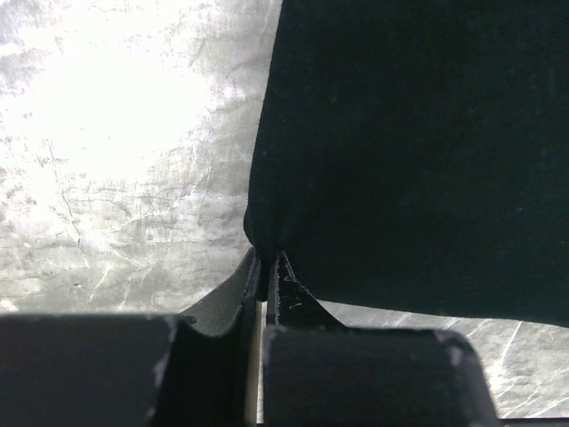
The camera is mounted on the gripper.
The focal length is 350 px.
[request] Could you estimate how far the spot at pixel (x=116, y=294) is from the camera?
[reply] 15.7 centimeters
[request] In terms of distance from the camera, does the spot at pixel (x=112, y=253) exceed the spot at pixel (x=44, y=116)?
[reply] yes
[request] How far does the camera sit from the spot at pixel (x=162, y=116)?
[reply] 11.7 centimeters
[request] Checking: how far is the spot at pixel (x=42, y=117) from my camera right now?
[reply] 11.4 centimeters
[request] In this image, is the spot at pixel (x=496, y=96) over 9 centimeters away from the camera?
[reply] yes
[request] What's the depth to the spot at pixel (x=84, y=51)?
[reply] 10.5 centimeters
